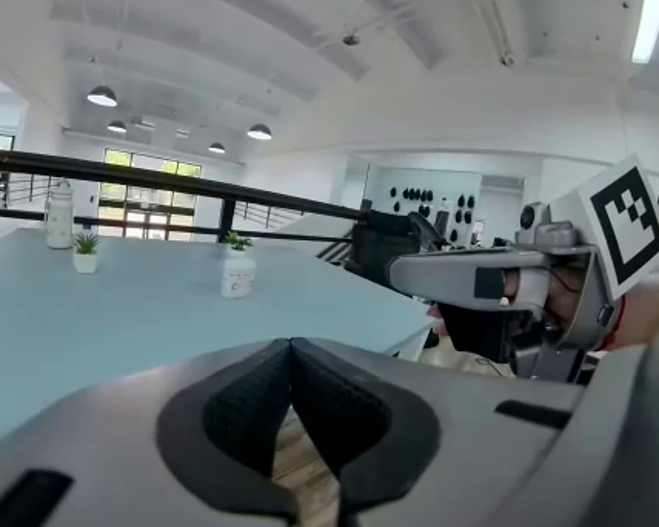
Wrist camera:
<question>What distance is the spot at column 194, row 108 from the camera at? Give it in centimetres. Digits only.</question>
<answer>464</answer>
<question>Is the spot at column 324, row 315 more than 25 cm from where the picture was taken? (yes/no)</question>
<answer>yes</answer>
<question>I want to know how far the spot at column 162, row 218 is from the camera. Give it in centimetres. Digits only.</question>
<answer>559</answer>
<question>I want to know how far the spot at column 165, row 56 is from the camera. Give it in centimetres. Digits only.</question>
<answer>270</answer>
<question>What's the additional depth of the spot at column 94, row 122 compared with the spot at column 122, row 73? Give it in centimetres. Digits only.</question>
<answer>72</answer>
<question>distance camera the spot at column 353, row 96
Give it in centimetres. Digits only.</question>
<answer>395</answer>
